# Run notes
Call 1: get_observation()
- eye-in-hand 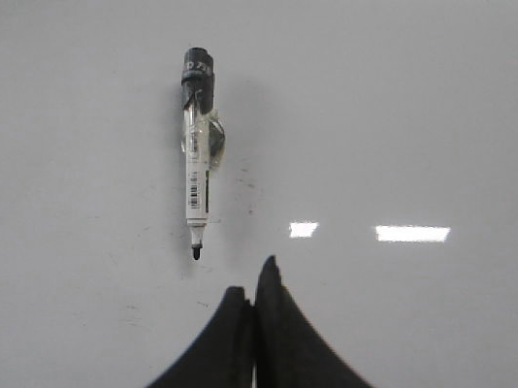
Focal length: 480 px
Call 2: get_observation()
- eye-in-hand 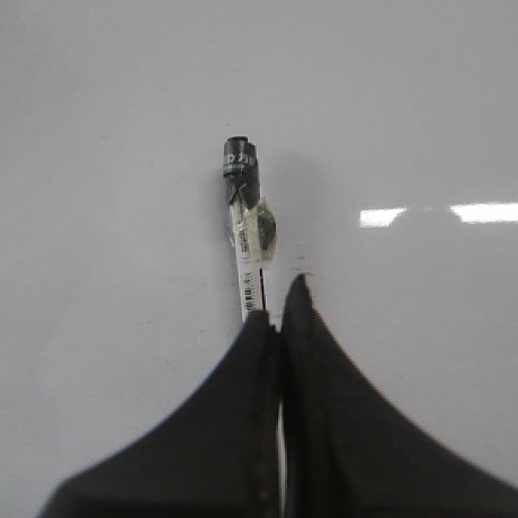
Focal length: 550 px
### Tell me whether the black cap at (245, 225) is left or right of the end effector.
Left.

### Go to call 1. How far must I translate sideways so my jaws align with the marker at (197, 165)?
1.4 inches left.

